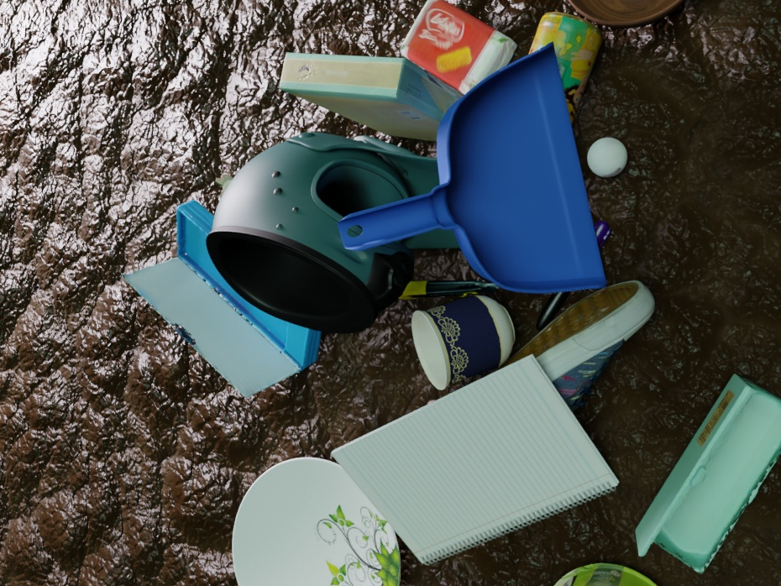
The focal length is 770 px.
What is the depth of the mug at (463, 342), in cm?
82.3
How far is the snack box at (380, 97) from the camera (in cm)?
79.3
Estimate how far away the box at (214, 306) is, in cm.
91.8
